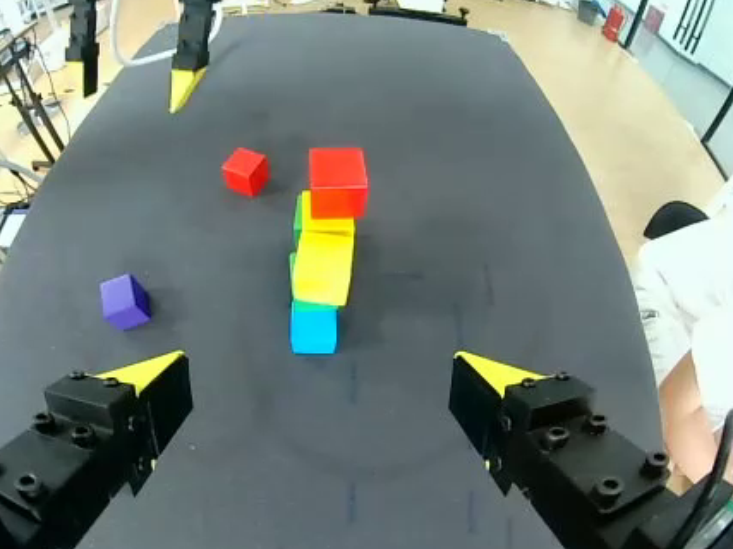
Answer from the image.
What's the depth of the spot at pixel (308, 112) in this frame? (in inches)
15.2 in
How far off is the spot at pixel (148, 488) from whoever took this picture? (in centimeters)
19.1 cm
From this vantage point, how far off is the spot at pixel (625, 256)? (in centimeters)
133.7 cm
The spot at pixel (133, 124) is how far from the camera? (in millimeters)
356 mm
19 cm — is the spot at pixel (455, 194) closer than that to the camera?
no
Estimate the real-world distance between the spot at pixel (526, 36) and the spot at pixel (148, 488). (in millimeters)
3395 mm
